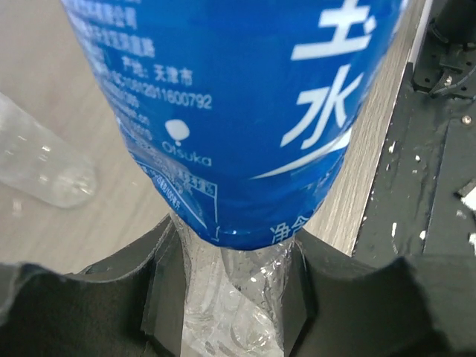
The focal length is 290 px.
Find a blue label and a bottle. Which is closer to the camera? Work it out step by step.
Blue label: at (235, 97), depth ≈ 4.9 cm
Bottle: at (40, 165), depth ≈ 26.6 cm
Depths: 4.9 < 26.6
Closer to the camera: blue label
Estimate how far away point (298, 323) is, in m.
0.088
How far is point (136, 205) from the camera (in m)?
0.332
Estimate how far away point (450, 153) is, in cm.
31.6
